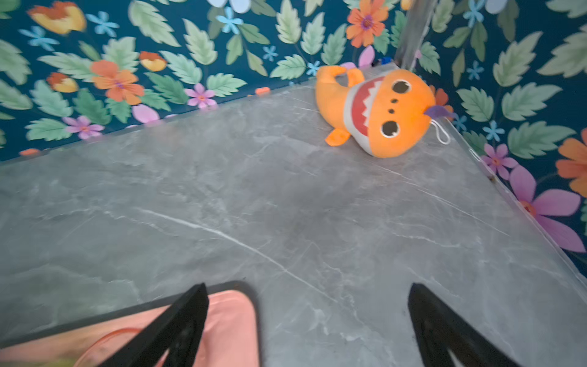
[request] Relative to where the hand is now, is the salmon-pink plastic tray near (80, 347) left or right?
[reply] left
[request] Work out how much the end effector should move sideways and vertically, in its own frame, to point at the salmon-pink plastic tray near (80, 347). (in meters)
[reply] left: 0.272 / down: 0.196
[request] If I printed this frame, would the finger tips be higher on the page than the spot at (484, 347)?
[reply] yes
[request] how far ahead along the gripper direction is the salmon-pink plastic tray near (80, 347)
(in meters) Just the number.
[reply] 0.075
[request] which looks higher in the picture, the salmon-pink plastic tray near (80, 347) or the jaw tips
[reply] the jaw tips
